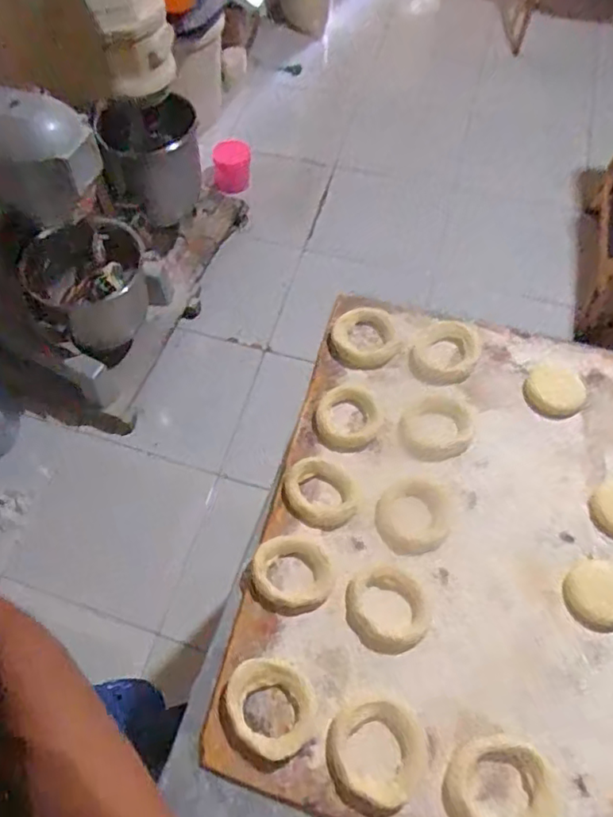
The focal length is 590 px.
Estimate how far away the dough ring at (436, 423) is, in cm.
50.1
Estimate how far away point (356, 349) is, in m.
0.546
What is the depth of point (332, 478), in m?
0.480
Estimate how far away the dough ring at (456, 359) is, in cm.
53.9
